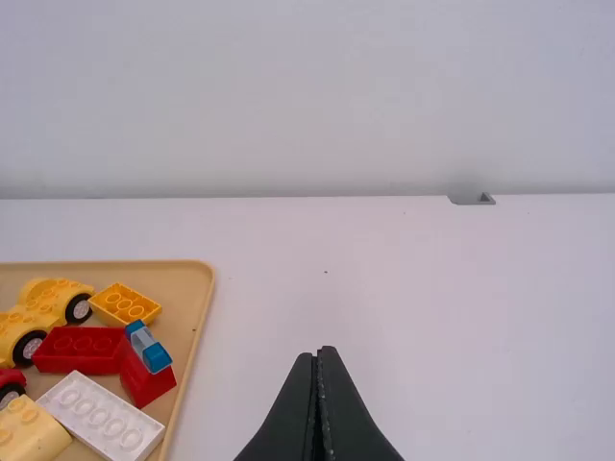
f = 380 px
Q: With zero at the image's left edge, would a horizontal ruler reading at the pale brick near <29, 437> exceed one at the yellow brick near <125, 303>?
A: no
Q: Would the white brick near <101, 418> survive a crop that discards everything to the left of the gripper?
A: no
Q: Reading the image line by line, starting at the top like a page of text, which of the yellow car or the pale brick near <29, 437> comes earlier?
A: the yellow car
